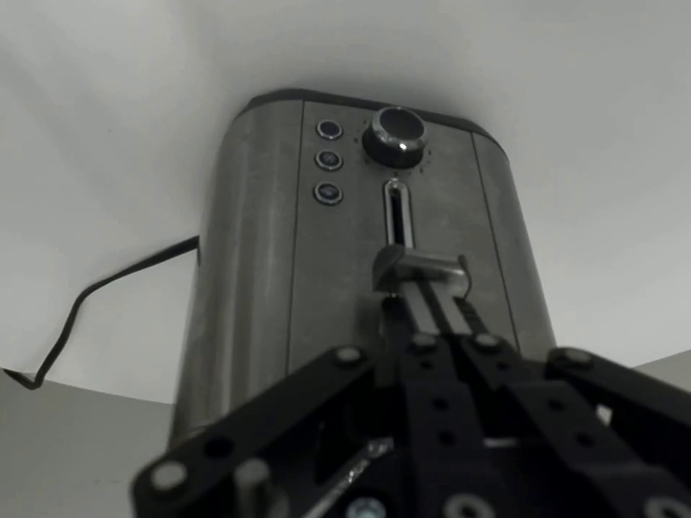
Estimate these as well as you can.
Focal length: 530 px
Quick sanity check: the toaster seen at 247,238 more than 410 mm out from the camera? no
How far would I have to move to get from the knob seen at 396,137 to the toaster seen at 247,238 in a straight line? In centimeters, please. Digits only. 7.7
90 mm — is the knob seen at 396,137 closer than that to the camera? no
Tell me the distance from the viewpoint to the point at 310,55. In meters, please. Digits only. 0.253
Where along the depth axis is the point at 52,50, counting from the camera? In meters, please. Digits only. 0.249
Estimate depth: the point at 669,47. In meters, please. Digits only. 0.252
